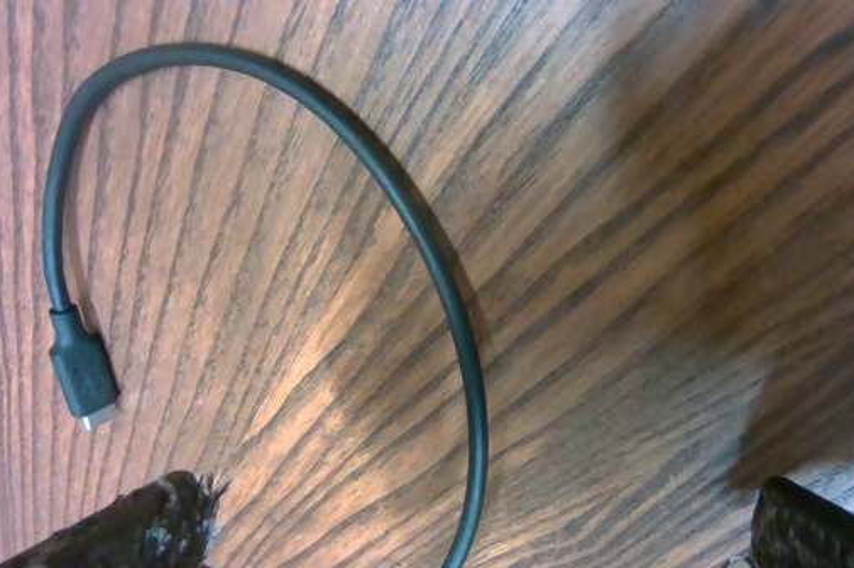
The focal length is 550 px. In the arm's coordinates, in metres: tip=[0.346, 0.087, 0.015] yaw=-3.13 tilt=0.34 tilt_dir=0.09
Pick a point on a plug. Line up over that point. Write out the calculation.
Plug: pixel (78, 352)
Spot straight below the gripper: (527, 419)
Gap right in the picture ≈ -0.132 m
Gap up in the picture ≈ -0.007 m (as if seen from straight overhead; perspective puts the point's pixel above the landing spot)
Picture right, in the arm's axes = (cos(yaw), sin(yaw)) = (cos(-3.13), sin(-3.13)) = (-1.000, -0.012)
Picture up, in the arm's axes = (-sin(yaw), cos(yaw)) = (0.012, -1.000)
Move = gap right × picture right + gap up × picture up = -0.132 × (-1.000, -0.012) + (-0.007) × (0.012, -1.000) = (0.132, 0.009) m
Target = tip + move = (0.346, 0.087) + (0.132, 0.009) = (0.478, 0.096) m
Distance to move = √(0.132² + 0.009²) = 0.132 m
Already lined up (within 0.02 m)? 0.132 ≥ 0.02, so no
